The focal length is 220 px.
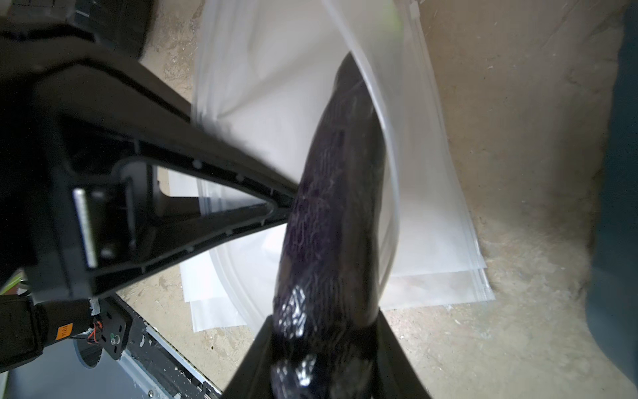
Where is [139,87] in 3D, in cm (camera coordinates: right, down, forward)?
(-5.6, -3.3, 7.0)

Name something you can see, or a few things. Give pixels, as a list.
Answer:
- clear zip-top bag [275,86]
- dark purple eggplant [331,213]

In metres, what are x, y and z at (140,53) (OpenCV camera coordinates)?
(-0.284, -0.217, 0.360)

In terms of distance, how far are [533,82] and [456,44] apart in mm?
66

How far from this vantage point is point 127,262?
0.076 metres

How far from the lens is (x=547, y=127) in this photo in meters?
0.171

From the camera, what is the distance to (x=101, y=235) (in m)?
0.067

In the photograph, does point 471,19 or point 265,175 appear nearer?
point 265,175

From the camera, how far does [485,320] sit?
0.605 ft

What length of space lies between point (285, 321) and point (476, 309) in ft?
0.633

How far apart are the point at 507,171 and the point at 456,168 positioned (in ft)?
0.118

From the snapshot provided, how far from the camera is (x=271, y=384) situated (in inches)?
2.42

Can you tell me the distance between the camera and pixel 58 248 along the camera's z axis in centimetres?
6.2

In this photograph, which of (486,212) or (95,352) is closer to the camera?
(486,212)

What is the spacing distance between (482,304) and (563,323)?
0.051m

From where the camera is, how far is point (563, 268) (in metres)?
0.167

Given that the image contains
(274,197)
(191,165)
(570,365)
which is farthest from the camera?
(570,365)

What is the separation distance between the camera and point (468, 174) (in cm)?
19.0
